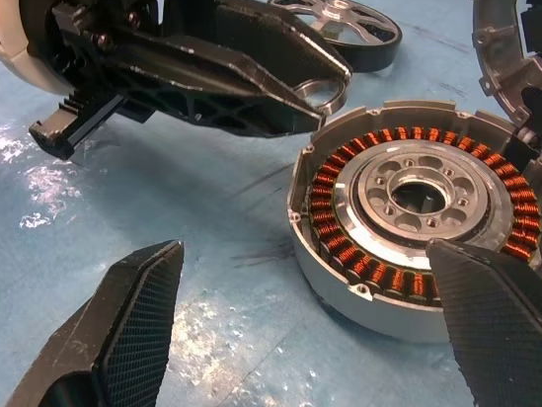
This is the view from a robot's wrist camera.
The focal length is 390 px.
Depth of the spot at <530, 155> from the viewer? Report lengths in m. Answer: 0.143
please estimate depth for the spot at <226, 295>
Report lengths in m. Answer: 0.156
Estimate how far from the lens the spot at <284, 43> is. Report lengths in m. Answer: 0.131
Report the depth value at the spot at <123, 269>. Report lengths in m. Answer: 0.077
Depth reading at the spot at <490, 273>? Report lengths in m. Answer: 0.077
Find the distance between the spot at <96, 57> and the camera. Report lengths in m. Answer: 0.126
